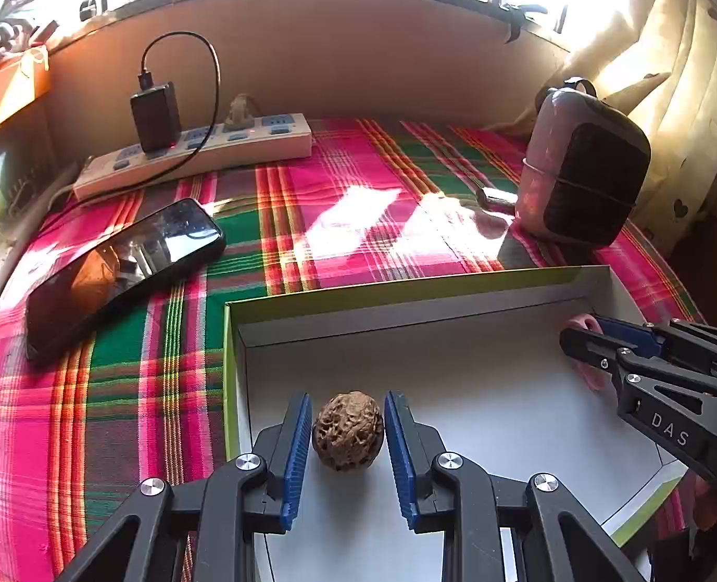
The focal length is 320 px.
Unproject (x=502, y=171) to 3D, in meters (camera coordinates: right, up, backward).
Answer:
(0.168, 0.142, -0.330)

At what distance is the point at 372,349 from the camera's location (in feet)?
0.509

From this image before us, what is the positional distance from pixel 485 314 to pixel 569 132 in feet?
0.480

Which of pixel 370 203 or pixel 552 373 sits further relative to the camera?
pixel 370 203

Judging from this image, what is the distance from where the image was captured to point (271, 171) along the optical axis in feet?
0.874

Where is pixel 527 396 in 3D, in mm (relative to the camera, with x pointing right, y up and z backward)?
(89, -53, -145)

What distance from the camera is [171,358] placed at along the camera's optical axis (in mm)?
141

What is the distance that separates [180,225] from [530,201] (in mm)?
259

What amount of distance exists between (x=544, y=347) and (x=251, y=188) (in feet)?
0.800

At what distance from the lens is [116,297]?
5.90 inches

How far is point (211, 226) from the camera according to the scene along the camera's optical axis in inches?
7.66

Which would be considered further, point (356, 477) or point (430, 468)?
point (356, 477)

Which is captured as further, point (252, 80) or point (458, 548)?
point (252, 80)

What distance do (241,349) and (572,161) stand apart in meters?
0.244

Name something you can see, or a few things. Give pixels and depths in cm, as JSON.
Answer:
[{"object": "tabletop", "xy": [148, 340], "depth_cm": 14.6}, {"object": "walnut", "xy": [347, 429], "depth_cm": 10.2}, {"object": "power strip", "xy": [255, 149], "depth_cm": 26.7}, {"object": "white box", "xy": [450, 361], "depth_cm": 15.5}, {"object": "black phone", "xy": [122, 272], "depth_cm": 16.3}]

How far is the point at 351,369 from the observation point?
147 millimetres

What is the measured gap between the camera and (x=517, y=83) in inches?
15.37

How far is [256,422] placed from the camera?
0.125 m
